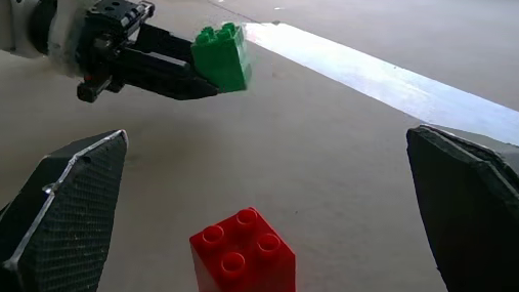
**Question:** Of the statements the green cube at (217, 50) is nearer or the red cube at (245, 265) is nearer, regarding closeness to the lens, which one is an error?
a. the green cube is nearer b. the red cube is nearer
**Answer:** a. the green cube is nearer

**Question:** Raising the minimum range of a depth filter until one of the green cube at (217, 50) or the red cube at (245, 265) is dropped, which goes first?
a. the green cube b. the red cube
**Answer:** b. the red cube

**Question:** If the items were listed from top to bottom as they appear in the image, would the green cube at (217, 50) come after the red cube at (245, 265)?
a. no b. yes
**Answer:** a. no

